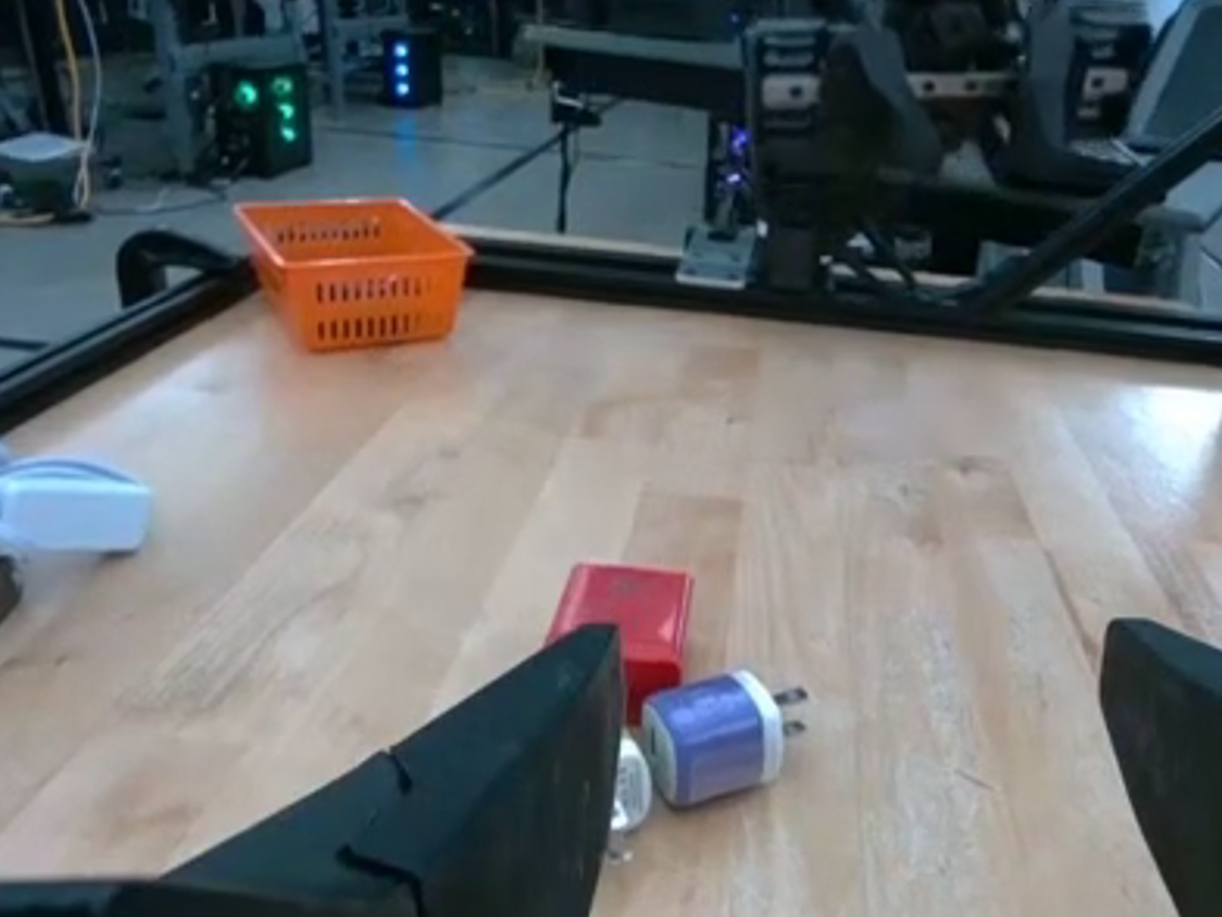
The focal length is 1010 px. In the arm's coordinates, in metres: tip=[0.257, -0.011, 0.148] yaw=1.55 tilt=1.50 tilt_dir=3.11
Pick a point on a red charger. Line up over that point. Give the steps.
Red charger: pixel (628, 597)
Spot straight below the gripper: below the image
Offset right in the image ≈ -0.045 m
Offset up in the image ≈ 0.208 m
Image right, in the arm's axes = (cos(yaw), sin(yaw)) = (cos(1.55), sin(1.55)) = (0.021, 1.000)
Image up, in the arm's axes = (-sin(yaw), cos(yaw)) = (-1.000, 0.021)
Move = offset right · image right + offset up · image up = -0.045 · (0.021, 1.000) + 0.208 · (-1.000, 0.021) = (-0.209, -0.041) m
Goal = tip + move = (0.257, -0.011) + (-0.209, -0.041) = (0.048, -0.052) m
Length of the move = √((-0.209)² + (-0.041)²) = 0.213 m
Already lined up (within 0.02 m)? 0.213 ≥ 0.02, so no
